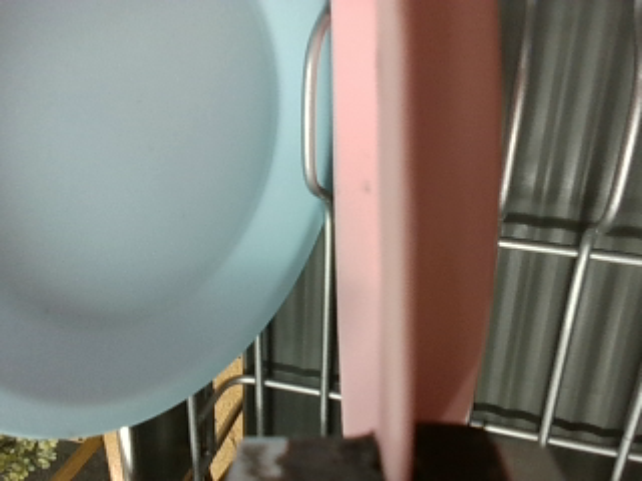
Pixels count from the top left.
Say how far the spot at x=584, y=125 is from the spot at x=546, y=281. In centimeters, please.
6.0 centimeters
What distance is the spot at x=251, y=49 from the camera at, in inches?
7.6 inches
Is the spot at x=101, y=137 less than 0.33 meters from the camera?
Yes
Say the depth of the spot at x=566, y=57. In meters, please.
0.206 meters
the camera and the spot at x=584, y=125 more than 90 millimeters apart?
Yes
